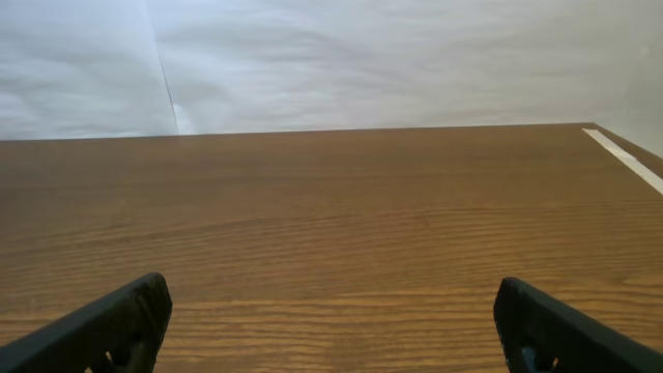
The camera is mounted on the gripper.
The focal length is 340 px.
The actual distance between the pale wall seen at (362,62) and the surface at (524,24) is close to 266 mm.
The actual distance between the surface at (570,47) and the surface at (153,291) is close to 700 mm.
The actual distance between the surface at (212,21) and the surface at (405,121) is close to 362 mm.
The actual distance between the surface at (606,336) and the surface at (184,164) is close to 543 mm.
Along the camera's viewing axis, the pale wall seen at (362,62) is 562 mm out.
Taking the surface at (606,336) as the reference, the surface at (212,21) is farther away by 456 mm.
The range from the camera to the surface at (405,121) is 623 mm.
